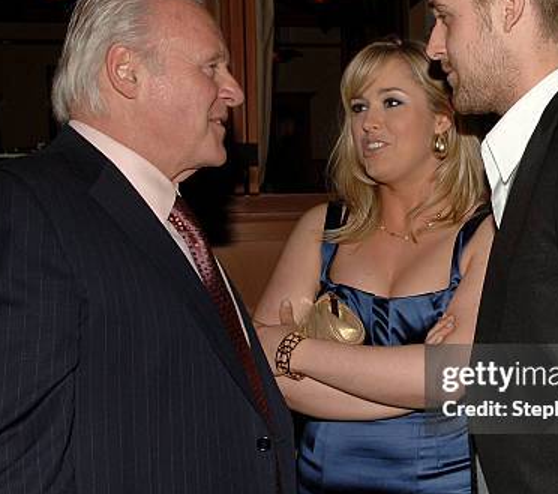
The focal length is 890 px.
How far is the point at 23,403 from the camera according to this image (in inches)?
44.6

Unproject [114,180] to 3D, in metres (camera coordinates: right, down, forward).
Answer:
(-0.24, -0.10, 1.33)

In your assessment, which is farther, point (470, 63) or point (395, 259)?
point (395, 259)

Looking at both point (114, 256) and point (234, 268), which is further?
point (234, 268)

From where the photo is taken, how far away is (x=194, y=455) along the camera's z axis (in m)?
1.29

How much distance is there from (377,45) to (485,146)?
2.57 feet

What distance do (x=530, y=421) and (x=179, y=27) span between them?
82cm

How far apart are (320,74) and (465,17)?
1451cm

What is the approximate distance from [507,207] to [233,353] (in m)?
0.46

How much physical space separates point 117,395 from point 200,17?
0.65m

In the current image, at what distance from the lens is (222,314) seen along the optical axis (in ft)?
4.63

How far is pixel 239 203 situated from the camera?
354 centimetres

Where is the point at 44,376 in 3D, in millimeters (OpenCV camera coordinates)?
(-293, 162, 1143)

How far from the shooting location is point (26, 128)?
1527 cm

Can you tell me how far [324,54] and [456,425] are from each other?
1431 centimetres

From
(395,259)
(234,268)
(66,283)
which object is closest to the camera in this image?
(66,283)

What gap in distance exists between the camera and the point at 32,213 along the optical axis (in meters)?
1.20

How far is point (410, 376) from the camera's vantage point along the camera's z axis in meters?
1.74

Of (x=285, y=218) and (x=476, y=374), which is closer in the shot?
(x=476, y=374)

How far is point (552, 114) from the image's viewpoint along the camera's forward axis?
1247mm

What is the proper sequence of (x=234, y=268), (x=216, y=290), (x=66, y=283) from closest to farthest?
(x=66, y=283)
(x=216, y=290)
(x=234, y=268)

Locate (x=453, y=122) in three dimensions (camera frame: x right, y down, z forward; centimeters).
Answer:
(41, -29, 208)

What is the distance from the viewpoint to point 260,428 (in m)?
1.36
